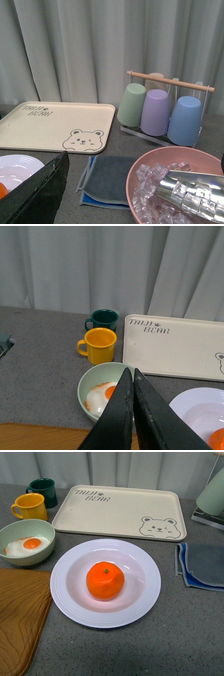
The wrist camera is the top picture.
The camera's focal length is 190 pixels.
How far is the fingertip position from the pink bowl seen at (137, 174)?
around 264 millimetres

